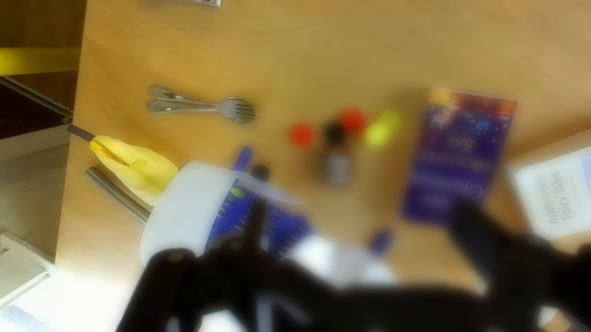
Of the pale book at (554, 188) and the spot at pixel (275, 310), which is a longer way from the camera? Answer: the pale book at (554, 188)
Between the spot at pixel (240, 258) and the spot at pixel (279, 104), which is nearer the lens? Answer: the spot at pixel (240, 258)
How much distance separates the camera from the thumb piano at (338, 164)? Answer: 0.50 meters
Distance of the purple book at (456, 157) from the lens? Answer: 0.45 meters
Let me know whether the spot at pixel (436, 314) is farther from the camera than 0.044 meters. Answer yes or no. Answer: yes
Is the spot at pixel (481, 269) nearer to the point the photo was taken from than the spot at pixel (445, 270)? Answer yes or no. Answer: yes
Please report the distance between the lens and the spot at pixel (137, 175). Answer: 0.56 meters
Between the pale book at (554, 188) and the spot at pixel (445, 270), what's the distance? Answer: 0.20 meters
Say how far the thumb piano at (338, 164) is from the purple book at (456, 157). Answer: 0.16 meters
